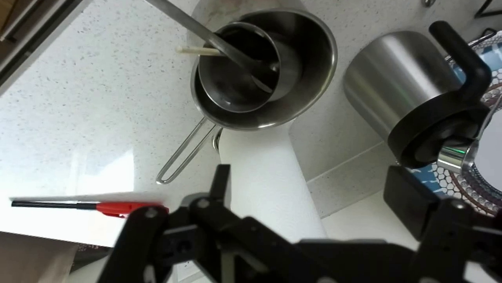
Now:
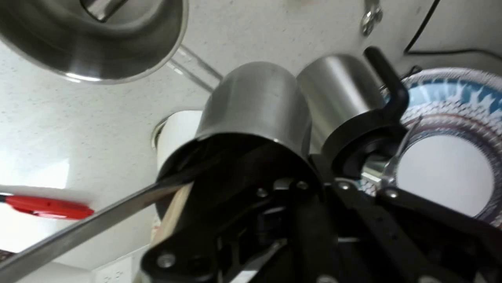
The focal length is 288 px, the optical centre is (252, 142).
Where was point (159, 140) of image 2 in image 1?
[219, 142]
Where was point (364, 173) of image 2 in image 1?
[439, 160]
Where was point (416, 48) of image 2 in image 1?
[490, 9]
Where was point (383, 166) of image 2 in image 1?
[463, 152]
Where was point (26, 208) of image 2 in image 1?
[113, 212]
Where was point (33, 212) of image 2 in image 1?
[119, 215]
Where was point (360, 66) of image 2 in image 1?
[423, 42]
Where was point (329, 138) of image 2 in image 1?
[397, 126]
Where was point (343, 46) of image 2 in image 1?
[402, 22]
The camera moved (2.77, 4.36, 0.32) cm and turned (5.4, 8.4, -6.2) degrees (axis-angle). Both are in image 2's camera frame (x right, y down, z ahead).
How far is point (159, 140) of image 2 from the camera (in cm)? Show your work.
In image 1: (219, 142)
Lens distortion: small
Corrected for the turn = (219, 142) rotated by (-5.4, -8.4, 6.2) degrees = (174, 164)
Shift in y = 164 - 140 = 24 px
Pixels from centre = 164 - 142 = 22 px
Depth = (focal length * move down - pixels from centre * move ahead) / shift = (288 * 4.36 - 22 * 0.32) / 24 = (1255.68 - 7.04) / 24 = 1248.64 / 24 = 52.0 cm
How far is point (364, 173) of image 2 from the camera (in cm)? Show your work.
In image 1: (439, 160)
Lens distortion: small
Corrected for the turn = (439, 160) rotated by (-5.4, -8.4, 6.2) degrees = (382, 202)
Shift in y = 202 - 173 = 29 px
Pixels from centre = 202 - 142 = 60 px
Depth = (focal length * move down - pixels from centre * move ahead) / shift = (288 * 4.36 - 60 * 0.32) / 29 = (1255.68 - 19.2) / 29 = 1236.48 / 29 = 42.6 cm
